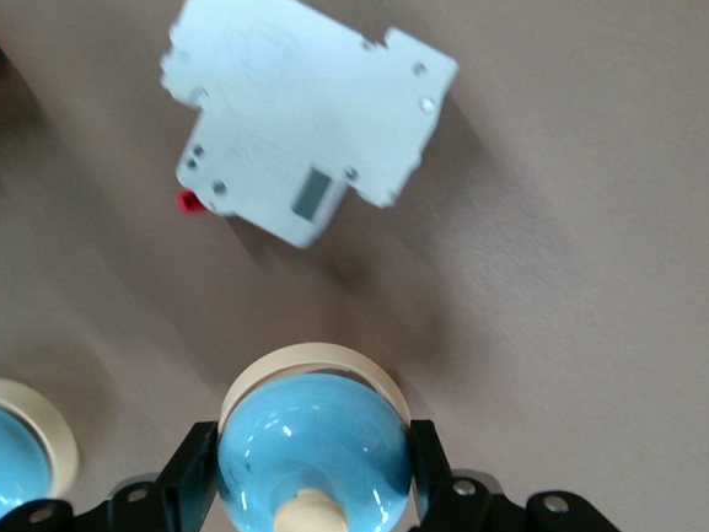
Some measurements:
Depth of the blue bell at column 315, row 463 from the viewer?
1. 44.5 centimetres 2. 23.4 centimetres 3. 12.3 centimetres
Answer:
3
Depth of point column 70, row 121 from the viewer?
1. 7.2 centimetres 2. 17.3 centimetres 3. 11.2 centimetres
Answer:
2
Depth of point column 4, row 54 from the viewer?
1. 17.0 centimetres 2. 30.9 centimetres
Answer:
1
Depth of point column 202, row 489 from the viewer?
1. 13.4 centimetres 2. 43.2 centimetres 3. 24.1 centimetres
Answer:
1
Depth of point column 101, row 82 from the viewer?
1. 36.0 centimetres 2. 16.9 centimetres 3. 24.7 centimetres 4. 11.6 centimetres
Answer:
2
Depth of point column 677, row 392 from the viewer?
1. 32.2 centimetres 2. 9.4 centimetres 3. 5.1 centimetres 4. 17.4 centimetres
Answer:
4
